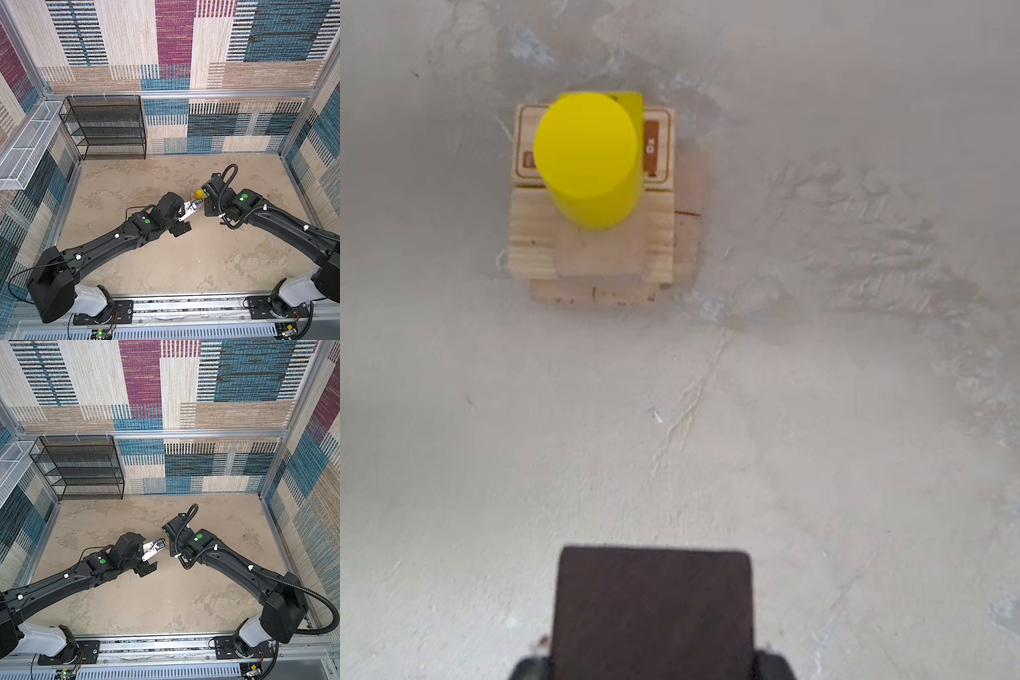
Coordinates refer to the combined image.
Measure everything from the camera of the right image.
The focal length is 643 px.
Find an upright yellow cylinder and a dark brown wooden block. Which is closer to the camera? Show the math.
Upright yellow cylinder: pixel (588, 160), depth: about 18.3 cm
Dark brown wooden block: pixel (651, 626), depth: about 9.4 cm
Comparison: 9.4 < 18.3
Closer to the camera: dark brown wooden block
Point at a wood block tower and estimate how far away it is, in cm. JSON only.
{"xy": [595, 252], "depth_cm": 21.1}
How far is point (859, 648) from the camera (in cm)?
25.0
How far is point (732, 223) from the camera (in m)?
0.274
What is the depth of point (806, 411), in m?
0.262
